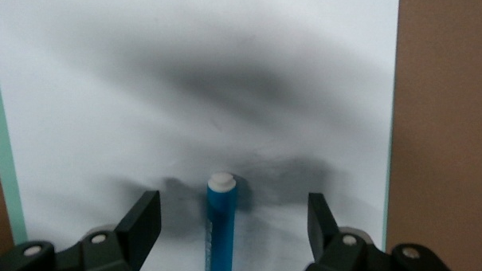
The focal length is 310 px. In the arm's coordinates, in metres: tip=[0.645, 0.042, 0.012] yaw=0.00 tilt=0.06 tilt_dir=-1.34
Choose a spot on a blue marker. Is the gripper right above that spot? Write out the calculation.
Blue marker: pixel (221, 232)
Going straight down, the gripper lands at: (236, 199)
Gap right in the image ~ -0.010 m
Gap up in the image ~ -0.019 m
Image right, in the arm's axes = (cos(yaw), sin(yaw)) = (cos(0.00), sin(0.00)) = (1.000, 0.000)
Image up, in the arm's axes = (-sin(yaw), cos(yaw)) = (0.000, 1.000)
Move = gap right * image right + gap up * image up = -0.010 * (1.000, 0.000) + (-0.019) * (0.000, 1.000) = (-0.010, -0.019) m
New position = tip + move = (0.645, 0.042) + (-0.010, -0.019) = (0.635, 0.023) m
Distance to move = sqrt((-0.010)**2 + (-0.019)**2) = 0.021 m
Lined up (within 0.02 m)? 0.021 >= 0.02, so no
